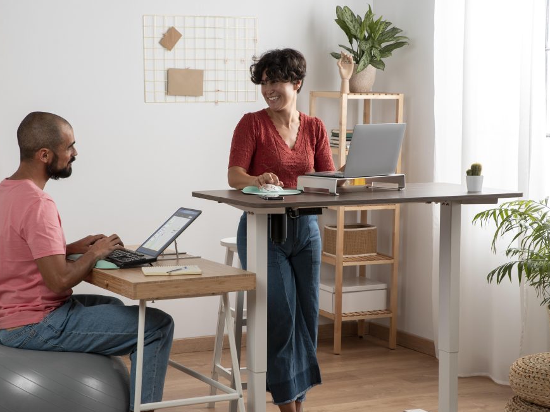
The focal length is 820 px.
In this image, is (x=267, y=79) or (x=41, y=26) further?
(x=41, y=26)

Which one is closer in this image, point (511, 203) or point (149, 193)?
point (511, 203)

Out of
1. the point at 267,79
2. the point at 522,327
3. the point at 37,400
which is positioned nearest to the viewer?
the point at 37,400

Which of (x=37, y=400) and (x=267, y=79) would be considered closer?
(x=37, y=400)

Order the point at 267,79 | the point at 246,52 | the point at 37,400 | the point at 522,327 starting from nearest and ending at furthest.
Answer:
the point at 37,400 → the point at 267,79 → the point at 522,327 → the point at 246,52

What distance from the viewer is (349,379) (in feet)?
13.8

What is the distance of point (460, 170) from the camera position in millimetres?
4338

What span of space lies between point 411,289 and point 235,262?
1.05 metres

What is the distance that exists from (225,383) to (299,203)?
5.71 ft

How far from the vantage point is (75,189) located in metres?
4.38

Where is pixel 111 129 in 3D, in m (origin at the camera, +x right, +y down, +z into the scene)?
(-0.88, -0.41, 4.44)

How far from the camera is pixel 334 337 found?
476 centimetres

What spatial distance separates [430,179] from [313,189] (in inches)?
69.3

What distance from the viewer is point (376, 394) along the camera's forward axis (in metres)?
3.94

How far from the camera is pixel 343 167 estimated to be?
9.86 ft

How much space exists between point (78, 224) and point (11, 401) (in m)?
1.90

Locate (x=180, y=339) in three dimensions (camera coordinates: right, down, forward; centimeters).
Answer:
(-54, 76, 468)

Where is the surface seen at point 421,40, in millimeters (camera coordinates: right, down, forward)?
(833, -942, 4671)

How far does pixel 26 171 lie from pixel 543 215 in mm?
1963

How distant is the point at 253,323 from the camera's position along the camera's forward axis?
2.83m

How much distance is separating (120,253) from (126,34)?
1847mm

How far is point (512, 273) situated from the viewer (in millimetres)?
4029

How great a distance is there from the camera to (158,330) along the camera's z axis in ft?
9.01
